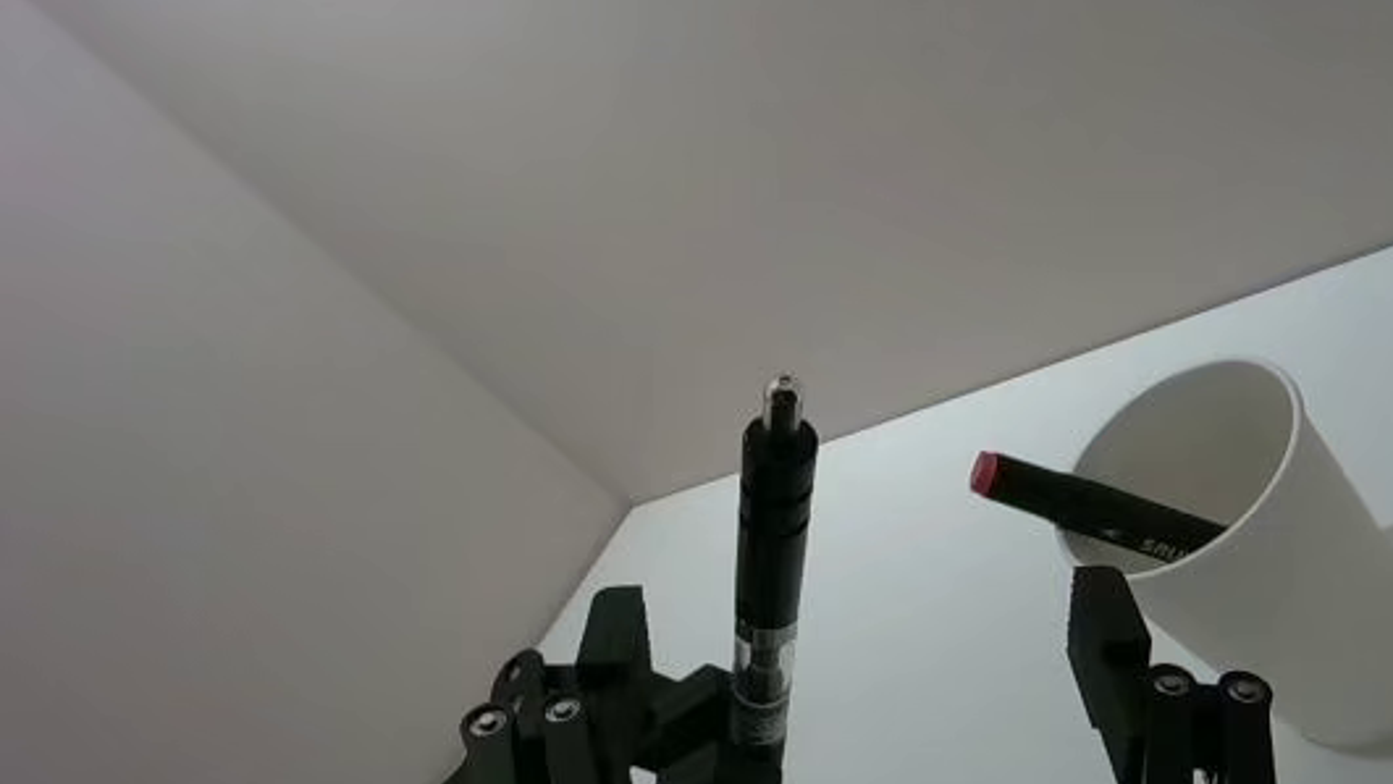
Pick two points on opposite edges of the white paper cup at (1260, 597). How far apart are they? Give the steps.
Real size ≈ 12.9 cm
Edge pixels: (1138, 398), (1351, 745)
Size in the image = √((1351 - 1138)² + (745 - 398)²) = 407 px
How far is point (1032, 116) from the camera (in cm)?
54.3
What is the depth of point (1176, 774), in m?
0.145
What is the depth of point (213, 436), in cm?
85.3
